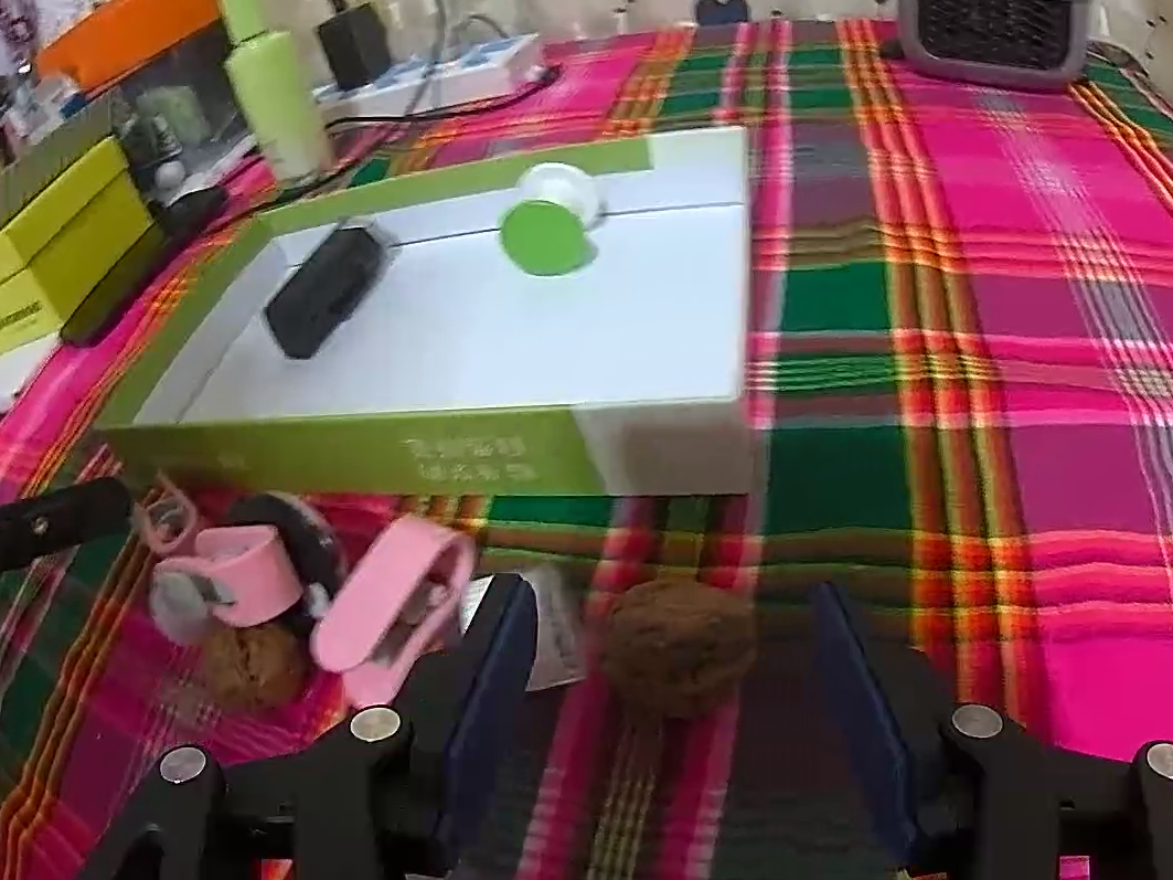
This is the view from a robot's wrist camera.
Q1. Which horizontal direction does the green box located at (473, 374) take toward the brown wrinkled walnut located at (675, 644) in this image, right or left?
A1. right

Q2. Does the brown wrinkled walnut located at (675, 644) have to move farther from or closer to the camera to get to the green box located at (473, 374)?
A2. farther

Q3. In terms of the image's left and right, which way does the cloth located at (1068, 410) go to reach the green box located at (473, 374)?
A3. left

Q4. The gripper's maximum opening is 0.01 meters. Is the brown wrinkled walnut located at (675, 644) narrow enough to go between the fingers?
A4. No

